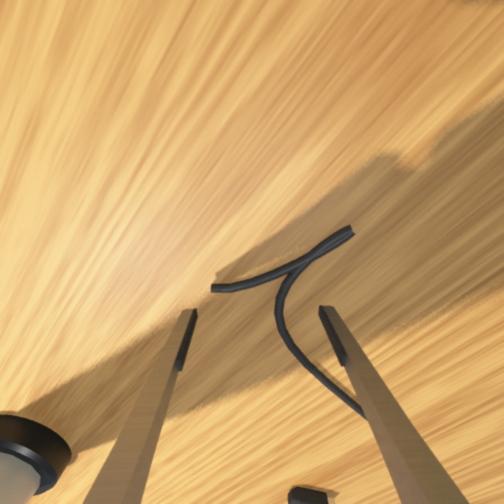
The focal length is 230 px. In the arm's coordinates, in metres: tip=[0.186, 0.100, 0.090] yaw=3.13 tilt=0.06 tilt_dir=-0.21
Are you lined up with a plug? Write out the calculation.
Plug: pixel (308, 497)
Going straight down, the gripper lands at: (258, 291)
Offset right in the image ~ 0.049 m
Offset up in the image ~ -0.226 m
Image right, in the arm's axes = (cos(yaw), sin(yaw)) = (cos(3.13), sin(3.13)) = (-1.000, 0.012)
Image up, in the arm's axes = (-sin(yaw), cos(yaw)) = (-0.012, -1.000)
Move = offset right * image right + offset up * image up = 0.049 * (-1.000, 0.012) + (-0.226) * (-0.012, -1.000) = (-0.046, 0.227) m
New position = tip + move = (0.186, 0.100) + (-0.046, 0.227) = (0.140, 0.327) m
Length of the move = sqrt((-0.046)**2 + 0.227**2) = 0.232 m
Lined up (within 0.02 m)? 0.232 >= 0.02, so no
